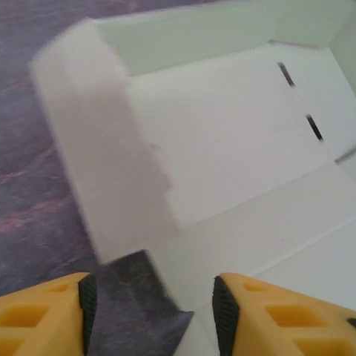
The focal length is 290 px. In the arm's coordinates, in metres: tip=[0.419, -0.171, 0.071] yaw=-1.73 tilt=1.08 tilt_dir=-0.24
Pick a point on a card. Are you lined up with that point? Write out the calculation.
Card: pixel (193, 271)
Spot straight below the gripper: (140, 319)
Gap right in the image ~ 0.029 m
Gap up in the image ~ 0.024 m
Image right, in the arm's axes = (cos(yaw), sin(yaw)) = (cos(-1.73), sin(-1.73)) = (-0.159, -0.987)
Image up, in the arm's axes = (-sin(yaw), cos(yaw)) = (0.987, -0.159)
Move = gap right * image right + gap up * image up = 0.029 * (-0.159, -0.987) + 0.024 * (0.987, -0.159) = (0.019, -0.032) m
Target = tip + move = (0.419, -0.171) + (0.019, -0.032) = (0.438, -0.203) m
Length of the move = sqrt(0.019**2 + (-0.032)**2) = 0.037 m
Lined up (within 0.02 m)? 0.037 >= 0.02, so no
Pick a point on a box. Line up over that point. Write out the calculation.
Box: pixel (244, 141)
Spot straight below the gripper: (140, 319)
Gap right in the image ~ 0.070 m
Gap up in the image ~ 0.114 m
Image right, in the arm's axes = (cos(yaw), sin(yaw)) = (cos(-1.73), sin(-1.73)) = (-0.159, -0.987)
Image up, in the arm's axes = (-sin(yaw), cos(yaw)) = (0.987, -0.159)
Move = gap right * image right + gap up * image up = 0.070 * (-0.159, -0.987) + 0.114 * (0.987, -0.159) = (0.101, -0.087) m
Target = tip + move = (0.419, -0.171) + (0.101, -0.087) = (0.520, -0.258) m
Length of the move = sqrt(0.101**2 + (-0.087)**2) = 0.133 m
Lined up before the move (within 0.02 m)? 0.133 >= 0.02, so no
